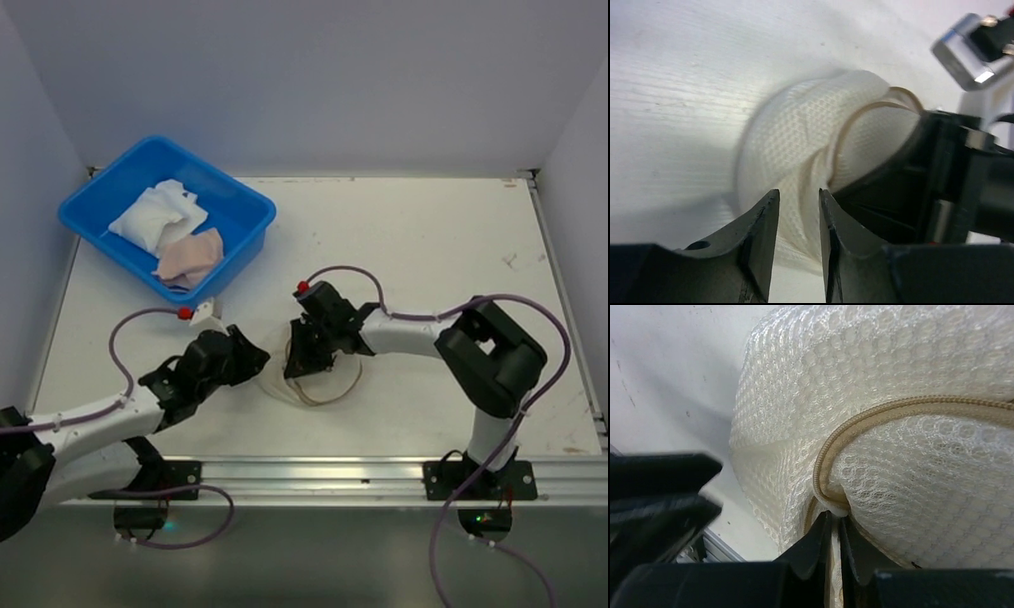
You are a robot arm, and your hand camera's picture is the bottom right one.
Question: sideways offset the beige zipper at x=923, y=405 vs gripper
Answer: Right by 2.6 centimetres.

